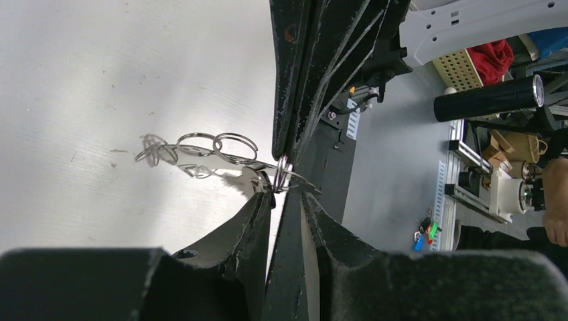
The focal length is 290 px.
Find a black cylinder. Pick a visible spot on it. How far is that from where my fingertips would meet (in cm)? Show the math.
Where the fingertips would meet: pixel (284, 199), depth ≈ 14.9 cm
Black cylinder: pixel (515, 95), depth ≈ 62.1 cm
Ahead = object depth - fingertip depth = 62.1 - 14.9 = 47.2 cm
Right of the fingertips ≈ 49.4 cm
Down from the fingertips ≈ -16.5 cm
Total distance = √(ahead² + right² + down²) = √(47.2² + 49.4² + (-16.5)²) = 70.3 cm
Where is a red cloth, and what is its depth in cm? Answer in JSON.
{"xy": [491, 55], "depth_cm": 78.0}
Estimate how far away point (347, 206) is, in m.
0.53
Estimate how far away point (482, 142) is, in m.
3.02
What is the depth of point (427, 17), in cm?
39.3
